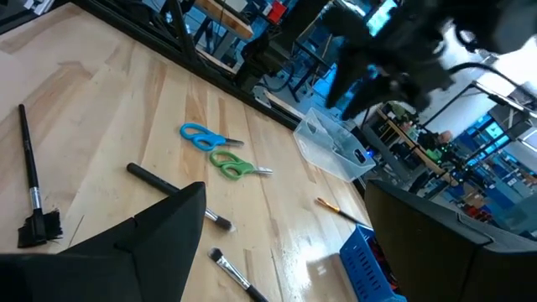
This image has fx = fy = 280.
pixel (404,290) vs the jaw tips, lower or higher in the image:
Lower
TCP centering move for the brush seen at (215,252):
Left 3 inches; down 6 inches
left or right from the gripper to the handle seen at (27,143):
Left
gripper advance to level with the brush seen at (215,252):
5 inches
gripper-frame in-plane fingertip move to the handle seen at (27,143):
Left 9 inches; down 1 inch
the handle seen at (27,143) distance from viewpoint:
9 inches
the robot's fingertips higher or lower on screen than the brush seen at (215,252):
Higher
